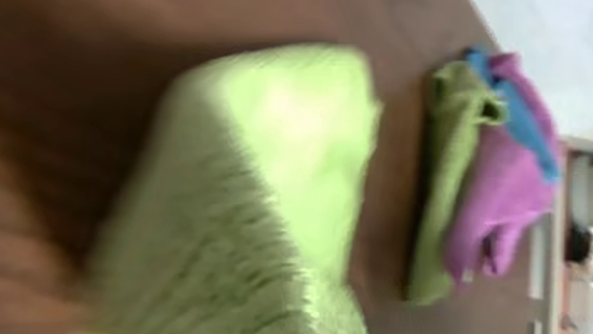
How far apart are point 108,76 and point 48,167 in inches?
1.77

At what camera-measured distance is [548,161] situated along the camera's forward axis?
594mm

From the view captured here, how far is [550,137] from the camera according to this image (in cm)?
62.2

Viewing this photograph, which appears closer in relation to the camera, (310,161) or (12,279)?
(12,279)

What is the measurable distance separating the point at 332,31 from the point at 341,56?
0.059 ft

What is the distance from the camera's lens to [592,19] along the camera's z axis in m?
0.73

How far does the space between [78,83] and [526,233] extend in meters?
0.89

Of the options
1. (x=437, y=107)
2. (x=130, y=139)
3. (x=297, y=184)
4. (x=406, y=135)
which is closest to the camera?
(x=130, y=139)

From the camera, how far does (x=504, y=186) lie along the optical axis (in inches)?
19.22

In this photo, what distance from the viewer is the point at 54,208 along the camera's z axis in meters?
0.20

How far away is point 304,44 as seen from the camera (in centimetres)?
33.8

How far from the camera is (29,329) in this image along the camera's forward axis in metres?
0.19

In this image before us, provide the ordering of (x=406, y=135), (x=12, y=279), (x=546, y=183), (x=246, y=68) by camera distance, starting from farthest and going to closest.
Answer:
1. (x=546, y=183)
2. (x=406, y=135)
3. (x=246, y=68)
4. (x=12, y=279)

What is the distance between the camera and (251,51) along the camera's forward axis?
0.964ft

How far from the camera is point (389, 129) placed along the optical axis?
45.0 cm

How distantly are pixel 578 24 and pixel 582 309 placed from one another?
833mm

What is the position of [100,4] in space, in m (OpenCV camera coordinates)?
(-0.076, -0.063, 0.212)

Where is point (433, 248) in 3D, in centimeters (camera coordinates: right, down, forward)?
(11.8, 7.1, 47.2)

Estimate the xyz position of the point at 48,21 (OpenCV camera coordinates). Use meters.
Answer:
(-0.088, -0.052, 0.193)

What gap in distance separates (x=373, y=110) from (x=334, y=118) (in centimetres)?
7.0

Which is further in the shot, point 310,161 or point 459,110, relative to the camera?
point 459,110

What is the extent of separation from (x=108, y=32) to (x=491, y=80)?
1.611ft

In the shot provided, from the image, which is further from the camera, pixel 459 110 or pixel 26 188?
pixel 459 110
